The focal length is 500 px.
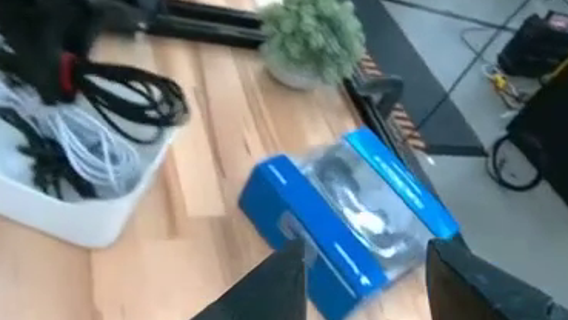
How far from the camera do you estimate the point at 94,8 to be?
0.373 metres

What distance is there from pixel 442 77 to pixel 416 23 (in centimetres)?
49.9

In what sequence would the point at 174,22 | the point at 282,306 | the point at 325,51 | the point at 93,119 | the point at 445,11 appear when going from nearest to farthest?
the point at 282,306 → the point at 93,119 → the point at 325,51 → the point at 174,22 → the point at 445,11

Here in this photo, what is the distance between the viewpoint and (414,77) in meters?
2.448

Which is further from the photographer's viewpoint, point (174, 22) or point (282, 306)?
point (174, 22)

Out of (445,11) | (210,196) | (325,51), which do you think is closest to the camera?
(210,196)

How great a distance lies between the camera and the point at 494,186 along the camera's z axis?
2.056 meters

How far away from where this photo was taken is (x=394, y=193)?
1.804ft

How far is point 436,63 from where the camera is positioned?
2.643m

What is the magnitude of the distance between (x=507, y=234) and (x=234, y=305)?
2.023m

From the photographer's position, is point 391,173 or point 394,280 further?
point 391,173

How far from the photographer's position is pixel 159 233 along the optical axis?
49.2 centimetres

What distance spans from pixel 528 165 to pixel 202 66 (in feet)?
6.712

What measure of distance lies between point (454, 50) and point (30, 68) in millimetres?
2822

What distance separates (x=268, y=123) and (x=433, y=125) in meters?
1.721

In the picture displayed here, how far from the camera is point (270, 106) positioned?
2.255 ft

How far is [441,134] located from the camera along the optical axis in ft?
7.235

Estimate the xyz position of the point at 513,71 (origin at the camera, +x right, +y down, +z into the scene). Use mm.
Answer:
(1364, -527, 2861)

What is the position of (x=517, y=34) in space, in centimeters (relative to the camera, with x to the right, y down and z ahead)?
(136.6, -73.3, 280.8)

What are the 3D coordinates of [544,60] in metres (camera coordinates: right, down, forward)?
(1.549, -0.593, 2.846)

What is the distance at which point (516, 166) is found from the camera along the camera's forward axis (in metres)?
2.249

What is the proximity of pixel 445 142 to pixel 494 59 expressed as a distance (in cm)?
114.7
